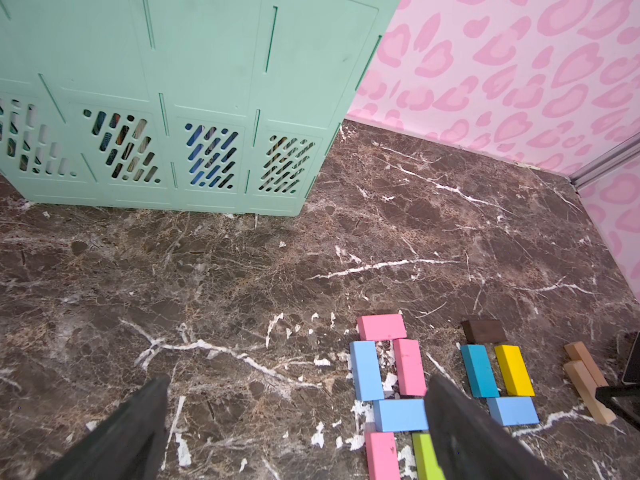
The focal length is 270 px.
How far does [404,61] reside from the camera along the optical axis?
1.624ft

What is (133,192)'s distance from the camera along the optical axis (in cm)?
29.8

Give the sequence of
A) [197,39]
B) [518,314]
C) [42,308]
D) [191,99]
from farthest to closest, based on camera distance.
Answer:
[518,314] → [42,308] → [191,99] → [197,39]

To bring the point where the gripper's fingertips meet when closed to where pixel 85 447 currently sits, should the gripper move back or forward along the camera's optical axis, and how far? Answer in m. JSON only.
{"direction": "back", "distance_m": 0.036}

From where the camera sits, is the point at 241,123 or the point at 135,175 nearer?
the point at 241,123

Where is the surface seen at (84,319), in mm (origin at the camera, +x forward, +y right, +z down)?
(256, -242, 77)

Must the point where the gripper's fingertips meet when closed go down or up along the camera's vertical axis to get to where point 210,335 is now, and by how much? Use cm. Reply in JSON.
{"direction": "down", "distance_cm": 5.0}

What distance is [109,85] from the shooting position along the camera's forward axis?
197 millimetres

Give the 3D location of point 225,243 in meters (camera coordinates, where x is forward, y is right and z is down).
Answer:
(0.344, -0.126, 0.005)

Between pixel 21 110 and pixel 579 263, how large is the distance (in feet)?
2.83

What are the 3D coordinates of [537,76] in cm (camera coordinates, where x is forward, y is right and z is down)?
(54.3, 40.7, -29.0)

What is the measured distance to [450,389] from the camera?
3.50 inches

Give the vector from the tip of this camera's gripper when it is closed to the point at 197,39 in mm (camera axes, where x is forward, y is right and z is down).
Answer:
(88, -79, -183)

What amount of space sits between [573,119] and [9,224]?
987 mm

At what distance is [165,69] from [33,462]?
31.8 centimetres

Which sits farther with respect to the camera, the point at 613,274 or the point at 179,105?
the point at 613,274

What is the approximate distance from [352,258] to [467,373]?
209mm

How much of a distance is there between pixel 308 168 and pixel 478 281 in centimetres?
34.3

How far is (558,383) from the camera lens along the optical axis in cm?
42.8

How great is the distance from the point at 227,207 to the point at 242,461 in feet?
0.87

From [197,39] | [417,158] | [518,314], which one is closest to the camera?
[197,39]

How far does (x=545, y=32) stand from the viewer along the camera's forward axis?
48.1 cm

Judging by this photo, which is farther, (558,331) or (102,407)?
(558,331)

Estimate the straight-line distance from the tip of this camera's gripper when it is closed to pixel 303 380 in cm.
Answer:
23.3

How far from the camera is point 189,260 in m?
0.32

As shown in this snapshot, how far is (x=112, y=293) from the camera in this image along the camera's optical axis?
0.900 feet

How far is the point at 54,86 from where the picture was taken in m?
0.19
